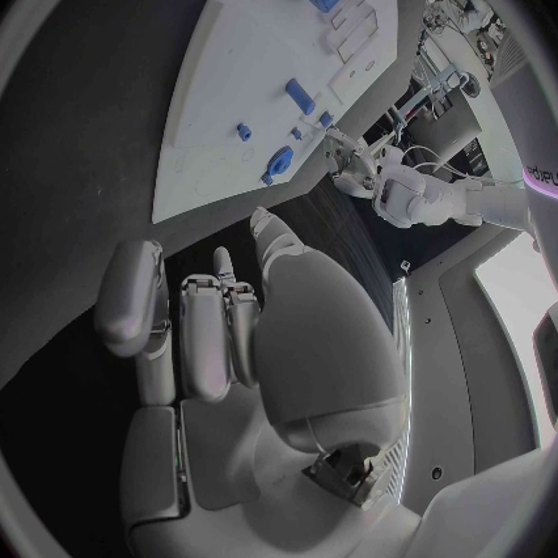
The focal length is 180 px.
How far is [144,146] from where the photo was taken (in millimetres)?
115

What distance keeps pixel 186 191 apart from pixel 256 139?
11.2 centimetres

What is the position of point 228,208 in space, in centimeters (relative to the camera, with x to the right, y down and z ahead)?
(-10.8, -12.2, 36.0)

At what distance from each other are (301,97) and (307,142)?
8.57 inches

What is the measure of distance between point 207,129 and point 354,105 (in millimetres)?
399

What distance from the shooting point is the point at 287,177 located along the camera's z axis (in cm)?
44.9

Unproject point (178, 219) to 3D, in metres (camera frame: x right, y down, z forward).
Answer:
(-0.161, -0.077, 0.250)

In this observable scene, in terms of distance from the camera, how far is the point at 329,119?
276mm

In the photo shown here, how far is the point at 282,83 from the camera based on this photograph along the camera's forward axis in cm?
14.6

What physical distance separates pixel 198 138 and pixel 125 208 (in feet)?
0.354

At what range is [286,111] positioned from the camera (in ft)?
0.677

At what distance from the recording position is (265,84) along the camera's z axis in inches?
5.32

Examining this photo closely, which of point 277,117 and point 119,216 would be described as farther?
point 277,117

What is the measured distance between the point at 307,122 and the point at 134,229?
306 millimetres

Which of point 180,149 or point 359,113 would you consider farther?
point 359,113

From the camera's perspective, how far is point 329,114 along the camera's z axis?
0.273 metres

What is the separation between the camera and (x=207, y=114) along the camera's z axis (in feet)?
0.403

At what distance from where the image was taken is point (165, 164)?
14.5cm

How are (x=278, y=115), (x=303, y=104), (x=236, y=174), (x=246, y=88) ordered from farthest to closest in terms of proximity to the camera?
(x=236, y=174)
(x=278, y=115)
(x=303, y=104)
(x=246, y=88)

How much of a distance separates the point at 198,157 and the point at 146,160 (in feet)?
0.206

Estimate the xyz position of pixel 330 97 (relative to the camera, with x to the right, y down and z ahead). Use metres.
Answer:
(0.095, -0.257, 0.242)

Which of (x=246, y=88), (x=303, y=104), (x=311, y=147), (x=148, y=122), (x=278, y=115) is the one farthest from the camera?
(x=311, y=147)

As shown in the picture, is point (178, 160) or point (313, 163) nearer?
point (178, 160)
